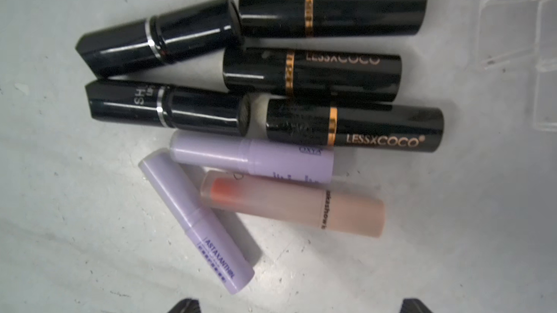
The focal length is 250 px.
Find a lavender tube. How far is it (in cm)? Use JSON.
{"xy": [200, 223], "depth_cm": 13.2}
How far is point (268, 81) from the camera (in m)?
0.115
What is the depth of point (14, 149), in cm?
15.0
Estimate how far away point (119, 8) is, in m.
0.132
